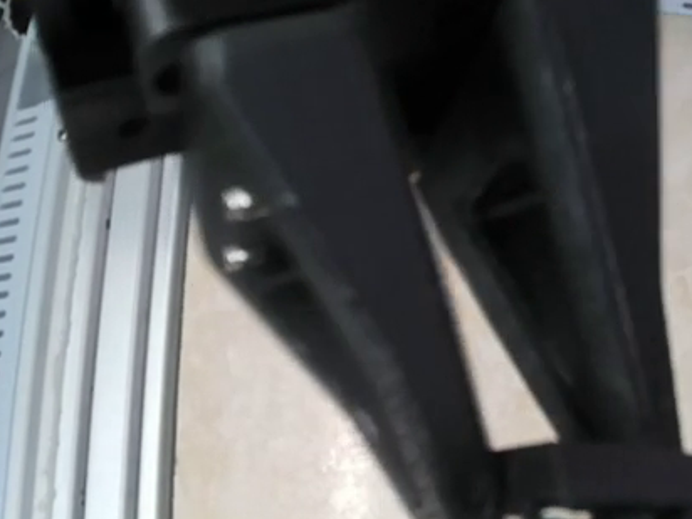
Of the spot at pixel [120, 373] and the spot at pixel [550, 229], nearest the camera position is the spot at pixel [550, 229].
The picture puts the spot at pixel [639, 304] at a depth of 10.9 cm.
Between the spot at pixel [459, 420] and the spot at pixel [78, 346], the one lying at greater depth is the spot at pixel [78, 346].
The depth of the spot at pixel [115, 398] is 39.8 cm.
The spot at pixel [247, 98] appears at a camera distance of 9.7 cm.
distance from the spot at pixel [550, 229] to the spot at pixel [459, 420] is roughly 3.1 cm
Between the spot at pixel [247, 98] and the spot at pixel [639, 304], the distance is 5.7 cm.
